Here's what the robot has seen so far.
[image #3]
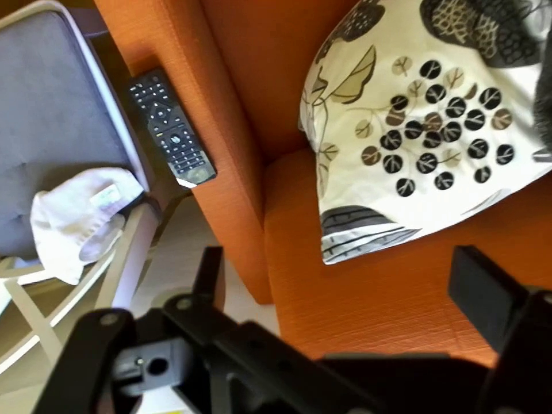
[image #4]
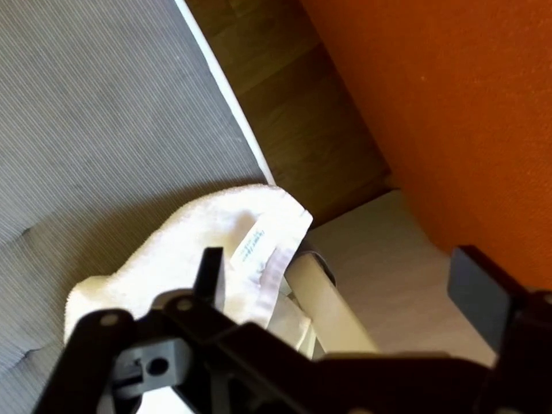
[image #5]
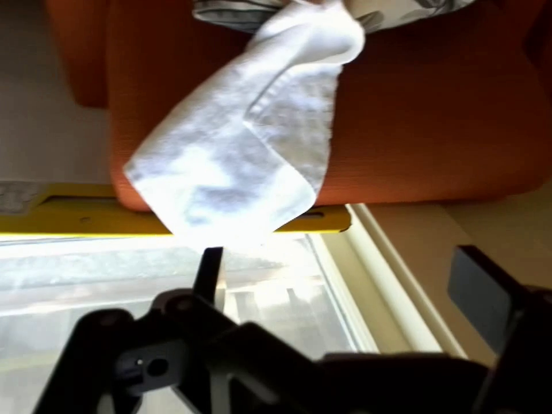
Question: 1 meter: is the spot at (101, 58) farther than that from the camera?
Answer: nope

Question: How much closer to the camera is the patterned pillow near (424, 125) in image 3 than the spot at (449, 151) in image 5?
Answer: 0.074 meters

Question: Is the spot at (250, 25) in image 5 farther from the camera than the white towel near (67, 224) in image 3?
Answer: nope

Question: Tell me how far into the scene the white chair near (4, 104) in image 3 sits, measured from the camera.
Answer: 0.744 meters

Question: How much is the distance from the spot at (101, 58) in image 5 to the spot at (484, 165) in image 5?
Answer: 0.525 meters

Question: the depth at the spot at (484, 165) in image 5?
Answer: 0.524 meters

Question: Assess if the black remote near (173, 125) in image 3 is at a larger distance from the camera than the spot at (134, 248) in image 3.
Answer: nope

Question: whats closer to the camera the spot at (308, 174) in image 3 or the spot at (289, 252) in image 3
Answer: the spot at (289, 252) in image 3

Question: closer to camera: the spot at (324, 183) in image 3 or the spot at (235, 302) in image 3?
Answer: the spot at (324, 183) in image 3

